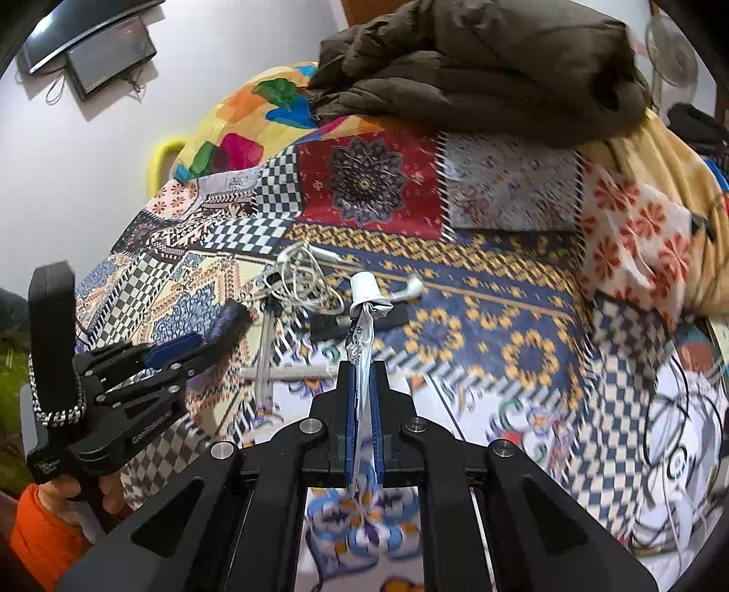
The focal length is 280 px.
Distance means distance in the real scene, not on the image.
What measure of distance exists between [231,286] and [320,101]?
40.9cm

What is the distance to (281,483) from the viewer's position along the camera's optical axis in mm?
55

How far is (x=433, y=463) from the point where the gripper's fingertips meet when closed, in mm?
71

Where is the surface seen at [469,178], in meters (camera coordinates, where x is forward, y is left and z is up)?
(0.254, -0.118, 0.126)

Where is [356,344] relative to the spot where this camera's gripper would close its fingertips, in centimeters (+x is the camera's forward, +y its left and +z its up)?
(0.3, 0.1, 1.6)

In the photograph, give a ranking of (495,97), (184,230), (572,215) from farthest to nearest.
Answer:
(184,230)
(572,215)
(495,97)

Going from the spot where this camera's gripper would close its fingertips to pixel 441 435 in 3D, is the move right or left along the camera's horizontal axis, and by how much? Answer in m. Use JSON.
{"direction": "right", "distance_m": 0.024}

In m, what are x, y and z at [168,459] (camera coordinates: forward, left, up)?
(0.176, 0.164, -0.138)

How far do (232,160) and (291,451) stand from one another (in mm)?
595

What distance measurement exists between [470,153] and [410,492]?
0.996ft

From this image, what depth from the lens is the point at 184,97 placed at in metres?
0.906

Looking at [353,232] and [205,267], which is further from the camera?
[205,267]

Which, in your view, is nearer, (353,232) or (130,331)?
(353,232)

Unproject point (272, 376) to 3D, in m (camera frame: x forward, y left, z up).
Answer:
(0.202, 0.063, -0.057)

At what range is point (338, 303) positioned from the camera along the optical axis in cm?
22.1

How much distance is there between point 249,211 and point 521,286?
0.419 meters

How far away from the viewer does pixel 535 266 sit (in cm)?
19.6

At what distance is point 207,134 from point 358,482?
0.743m

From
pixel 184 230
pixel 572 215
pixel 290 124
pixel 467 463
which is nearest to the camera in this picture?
pixel 467 463

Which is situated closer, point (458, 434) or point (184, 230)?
point (458, 434)

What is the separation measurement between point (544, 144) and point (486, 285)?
174mm

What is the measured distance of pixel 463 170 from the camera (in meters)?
0.256

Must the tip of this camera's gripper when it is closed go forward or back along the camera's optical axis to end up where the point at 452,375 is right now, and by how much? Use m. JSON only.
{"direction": "forward", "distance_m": 0.041}

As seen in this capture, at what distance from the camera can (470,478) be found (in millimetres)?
62

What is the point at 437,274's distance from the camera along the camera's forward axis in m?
0.216

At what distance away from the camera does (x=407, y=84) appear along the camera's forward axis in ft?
0.762

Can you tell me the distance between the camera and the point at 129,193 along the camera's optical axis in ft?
2.816
